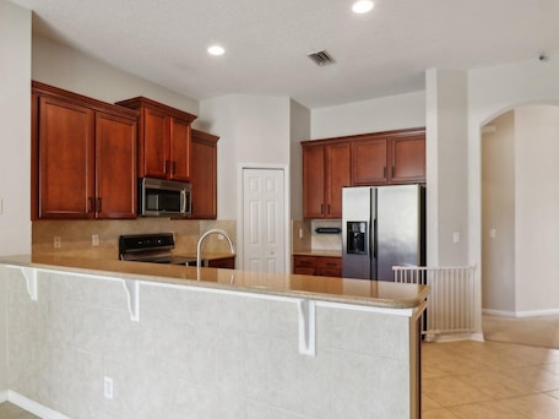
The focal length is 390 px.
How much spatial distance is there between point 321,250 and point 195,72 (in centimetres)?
301

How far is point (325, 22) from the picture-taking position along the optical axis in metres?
3.22

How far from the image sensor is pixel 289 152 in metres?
5.32

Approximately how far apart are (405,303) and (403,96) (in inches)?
179

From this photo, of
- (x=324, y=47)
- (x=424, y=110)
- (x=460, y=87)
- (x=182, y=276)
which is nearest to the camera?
(x=182, y=276)

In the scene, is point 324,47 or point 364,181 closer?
point 324,47

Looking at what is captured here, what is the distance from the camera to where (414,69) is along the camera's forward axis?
172 inches

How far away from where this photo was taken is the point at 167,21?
308cm

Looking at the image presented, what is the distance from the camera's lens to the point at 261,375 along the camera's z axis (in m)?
1.66

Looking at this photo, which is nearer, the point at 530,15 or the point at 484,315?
the point at 530,15

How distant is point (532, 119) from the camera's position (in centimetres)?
553

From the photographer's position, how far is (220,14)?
3013 millimetres

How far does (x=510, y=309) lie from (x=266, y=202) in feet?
11.6

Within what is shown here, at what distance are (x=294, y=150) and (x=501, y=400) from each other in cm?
364

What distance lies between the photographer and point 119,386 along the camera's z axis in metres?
2.06

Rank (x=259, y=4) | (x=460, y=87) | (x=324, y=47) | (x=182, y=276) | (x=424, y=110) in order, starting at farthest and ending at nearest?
(x=424, y=110) > (x=460, y=87) > (x=324, y=47) > (x=259, y=4) > (x=182, y=276)

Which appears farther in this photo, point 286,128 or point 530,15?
point 286,128

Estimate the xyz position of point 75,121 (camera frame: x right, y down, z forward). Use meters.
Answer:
(-1.75, -0.75, 3.21)

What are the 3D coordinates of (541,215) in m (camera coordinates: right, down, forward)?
(3.48, 0.07, 5.56)

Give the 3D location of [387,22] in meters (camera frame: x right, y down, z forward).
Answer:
(0.87, -1.52, 3.27)

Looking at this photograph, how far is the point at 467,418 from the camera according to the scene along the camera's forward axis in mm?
2640

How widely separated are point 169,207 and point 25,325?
6.44 ft

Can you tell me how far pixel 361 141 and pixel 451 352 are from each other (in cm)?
272
